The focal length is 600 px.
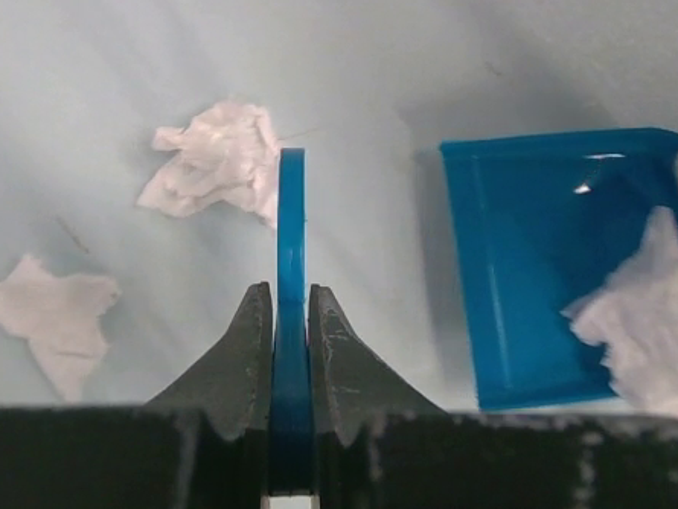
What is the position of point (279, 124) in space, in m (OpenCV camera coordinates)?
(-0.031, -0.068, 0.306)

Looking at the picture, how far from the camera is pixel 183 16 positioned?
0.988ft

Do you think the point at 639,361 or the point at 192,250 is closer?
the point at 639,361

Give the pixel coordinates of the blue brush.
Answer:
(291, 198)

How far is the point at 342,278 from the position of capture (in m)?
0.314

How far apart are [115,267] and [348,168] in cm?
13.6

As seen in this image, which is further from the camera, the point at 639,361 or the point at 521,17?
the point at 521,17

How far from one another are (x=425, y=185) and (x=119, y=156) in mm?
163

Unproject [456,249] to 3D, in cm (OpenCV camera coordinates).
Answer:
(5.9, -0.3, 30.6)

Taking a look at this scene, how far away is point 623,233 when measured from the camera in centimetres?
29.2

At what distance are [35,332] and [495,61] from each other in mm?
284

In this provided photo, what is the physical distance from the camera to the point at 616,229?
293 mm

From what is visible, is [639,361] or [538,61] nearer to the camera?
[639,361]

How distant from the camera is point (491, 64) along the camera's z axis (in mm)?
301

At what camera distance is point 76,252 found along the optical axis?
316 mm

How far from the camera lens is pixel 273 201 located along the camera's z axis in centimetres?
31.0

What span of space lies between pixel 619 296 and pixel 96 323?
0.852 feet

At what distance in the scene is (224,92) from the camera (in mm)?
305
